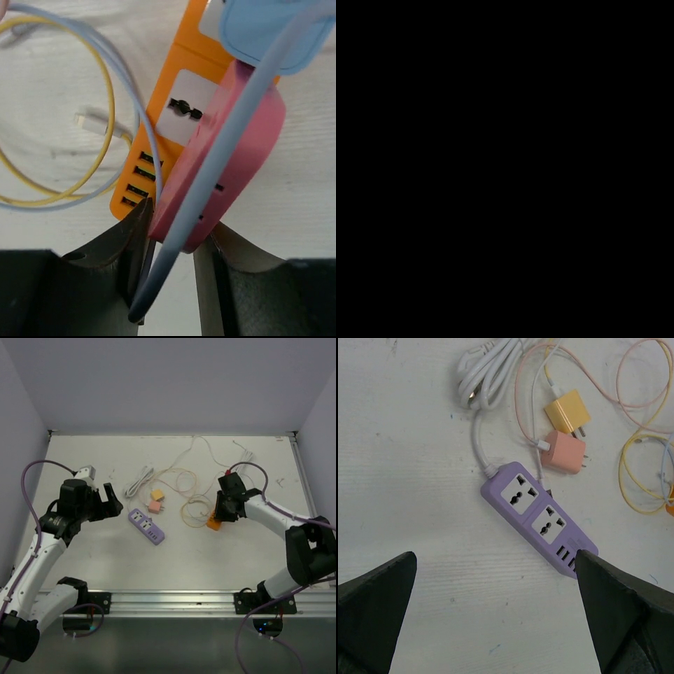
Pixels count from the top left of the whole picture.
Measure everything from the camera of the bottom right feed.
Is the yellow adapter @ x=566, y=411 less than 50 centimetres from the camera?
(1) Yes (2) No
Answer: (1)
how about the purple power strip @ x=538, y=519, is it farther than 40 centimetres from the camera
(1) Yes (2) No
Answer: (2)
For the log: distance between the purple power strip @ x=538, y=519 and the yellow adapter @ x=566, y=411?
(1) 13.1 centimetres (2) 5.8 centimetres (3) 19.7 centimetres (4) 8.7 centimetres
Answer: (1)
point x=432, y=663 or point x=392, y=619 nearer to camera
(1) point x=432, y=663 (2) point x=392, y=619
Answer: (2)
